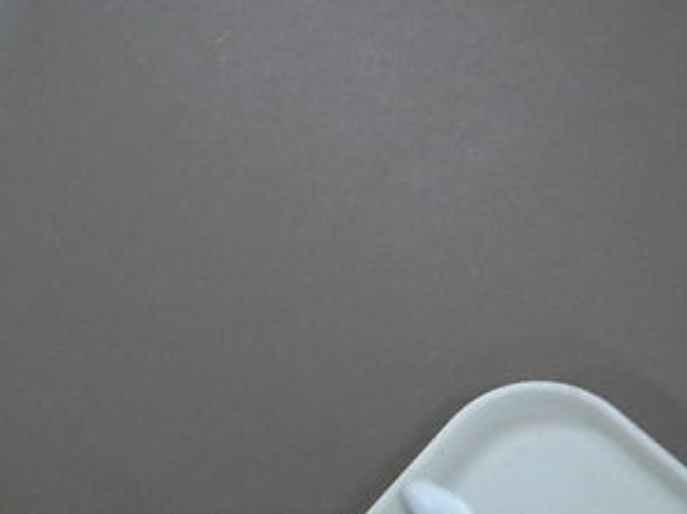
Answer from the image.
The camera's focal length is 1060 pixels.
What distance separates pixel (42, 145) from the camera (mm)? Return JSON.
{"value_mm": 393}
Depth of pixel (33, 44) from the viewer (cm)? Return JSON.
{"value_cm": 40.9}
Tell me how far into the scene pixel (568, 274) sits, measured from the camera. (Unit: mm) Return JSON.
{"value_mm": 331}
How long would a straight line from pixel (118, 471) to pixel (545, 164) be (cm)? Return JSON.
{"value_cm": 16.9}
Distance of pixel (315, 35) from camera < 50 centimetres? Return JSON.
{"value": true}
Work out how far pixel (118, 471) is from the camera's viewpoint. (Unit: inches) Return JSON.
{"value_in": 13.6}
